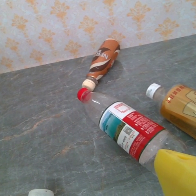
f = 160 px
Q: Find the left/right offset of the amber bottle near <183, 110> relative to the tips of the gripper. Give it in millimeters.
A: Right: 165 mm.
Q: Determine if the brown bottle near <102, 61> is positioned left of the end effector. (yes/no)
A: No.
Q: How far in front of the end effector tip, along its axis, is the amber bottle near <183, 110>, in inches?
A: 5.4 in.
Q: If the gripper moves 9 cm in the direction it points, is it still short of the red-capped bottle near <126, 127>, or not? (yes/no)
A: Yes.
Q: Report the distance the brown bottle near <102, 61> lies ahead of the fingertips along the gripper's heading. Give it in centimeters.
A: 34.2 cm.
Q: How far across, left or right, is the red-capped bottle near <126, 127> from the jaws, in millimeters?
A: Right: 80 mm.
